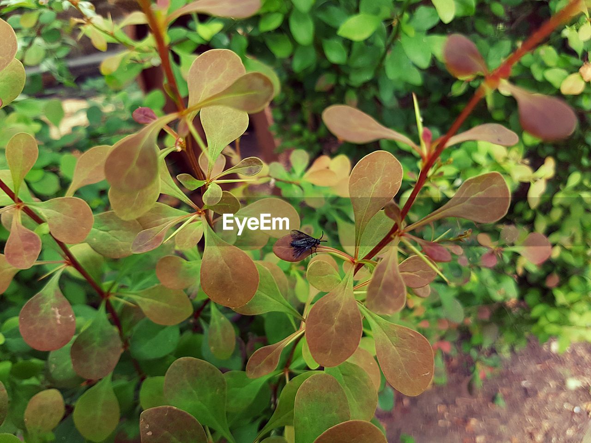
[request] Let me know the depth of the black fly at (x=304, y=242).
A. 130 mm
B. 75 mm
[reply] A
[request] How much distance separates the camera from the green leaf at (x=334, y=325)?
A. 240 mm
B. 500 mm
C. 115 mm
[reply] C
[request] Am I right that the spot at pixel (x=155, y=342) is closer to the camera than the spot at pixel (x=380, y=329), or not?
A. Yes
B. No
[reply] B
